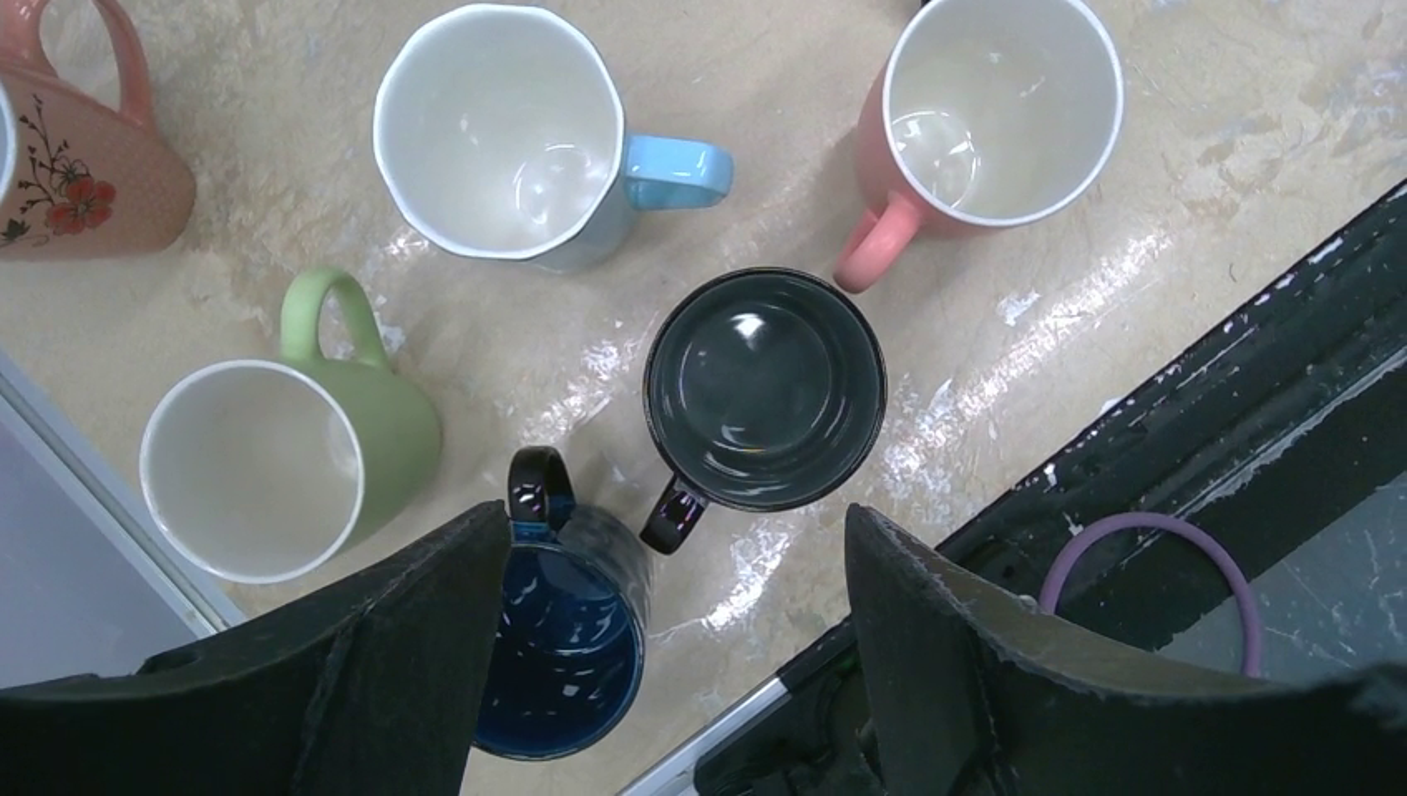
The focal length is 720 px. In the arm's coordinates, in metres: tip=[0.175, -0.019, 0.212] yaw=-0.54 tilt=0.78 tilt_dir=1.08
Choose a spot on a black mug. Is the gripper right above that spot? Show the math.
Black mug: pixel (764, 390)
Spot straight below the gripper: (708, 443)
Offset right in the picture ~ 0.024 m
Offset up in the picture ~ 0.019 m
Picture right, in the arm's axes = (cos(yaw), sin(yaw)) = (cos(-0.54), sin(-0.54)) = (0.858, -0.514)
Picture up, in the arm's axes = (-sin(yaw), cos(yaw)) = (0.514, 0.858)
Move = offset right * picture right + offset up * picture up = 0.024 * (0.858, -0.514) + 0.019 * (0.514, 0.858) = (0.030, 0.004) m
Goal = tip + move = (0.175, -0.019) + (0.030, 0.004) = (0.205, -0.015) m
Length of the move = sqrt(0.030**2 + 0.004**2) = 0.030 m
Lined up (within 0.02 m)? 0.030 >= 0.02, so no
